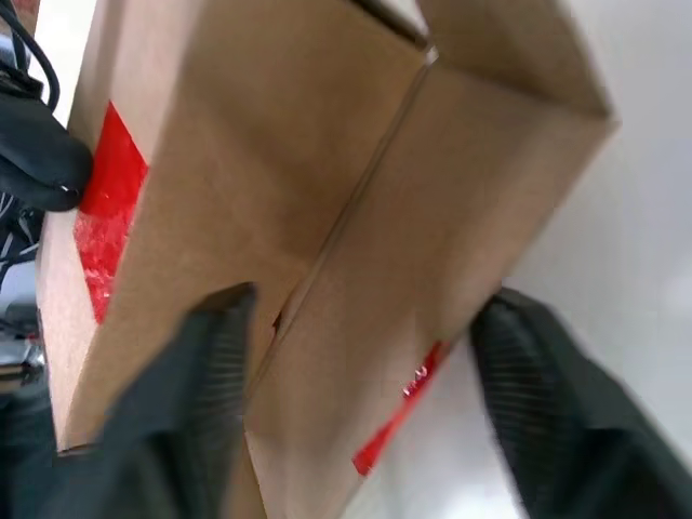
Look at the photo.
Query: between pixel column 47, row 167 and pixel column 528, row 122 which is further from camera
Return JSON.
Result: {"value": "pixel column 47, row 167"}
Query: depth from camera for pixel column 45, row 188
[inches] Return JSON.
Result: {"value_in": 4.7}
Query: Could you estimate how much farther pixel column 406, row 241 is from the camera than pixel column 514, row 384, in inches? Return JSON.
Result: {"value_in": 1.1}
